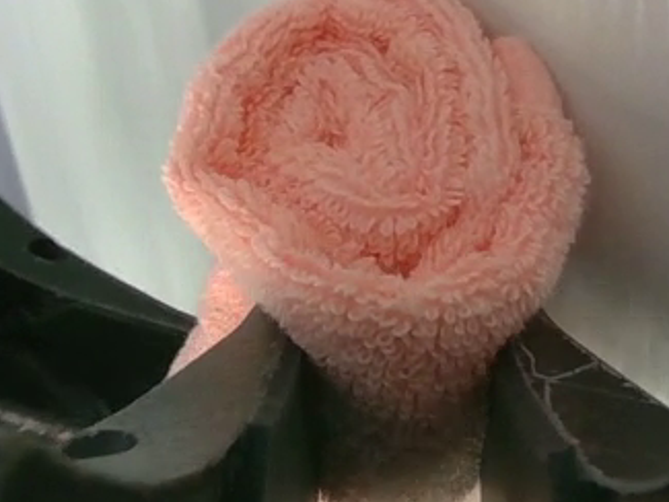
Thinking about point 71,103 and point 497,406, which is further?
point 71,103

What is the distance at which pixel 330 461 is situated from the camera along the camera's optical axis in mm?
126

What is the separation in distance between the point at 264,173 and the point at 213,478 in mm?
75

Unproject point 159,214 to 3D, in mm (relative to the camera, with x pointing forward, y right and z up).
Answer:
(352, -67, 15)

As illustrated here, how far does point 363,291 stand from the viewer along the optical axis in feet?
0.362

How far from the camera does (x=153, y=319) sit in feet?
0.678

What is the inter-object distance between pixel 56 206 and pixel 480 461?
1.565ft

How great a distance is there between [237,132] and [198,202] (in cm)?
1.4

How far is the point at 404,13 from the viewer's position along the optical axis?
13.6 centimetres

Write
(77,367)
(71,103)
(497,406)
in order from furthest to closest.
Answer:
(71,103) > (77,367) > (497,406)

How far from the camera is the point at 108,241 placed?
0.462 meters

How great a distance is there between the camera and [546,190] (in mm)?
119

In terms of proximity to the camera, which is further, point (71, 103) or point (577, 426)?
point (71, 103)

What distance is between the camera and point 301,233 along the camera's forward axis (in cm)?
12.1

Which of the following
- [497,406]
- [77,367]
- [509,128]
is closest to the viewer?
[497,406]

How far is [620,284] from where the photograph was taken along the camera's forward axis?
5.19 inches

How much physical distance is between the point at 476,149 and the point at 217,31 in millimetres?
131

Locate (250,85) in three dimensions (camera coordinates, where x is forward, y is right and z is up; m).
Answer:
(0.136, -0.013, 0.025)

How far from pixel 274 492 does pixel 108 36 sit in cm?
27.9

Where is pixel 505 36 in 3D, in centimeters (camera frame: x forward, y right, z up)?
(13.4, 2.7, 3.3)

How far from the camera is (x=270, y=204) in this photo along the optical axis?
125mm

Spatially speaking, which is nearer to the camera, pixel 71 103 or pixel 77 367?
pixel 77 367

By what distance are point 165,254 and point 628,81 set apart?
0.273 meters
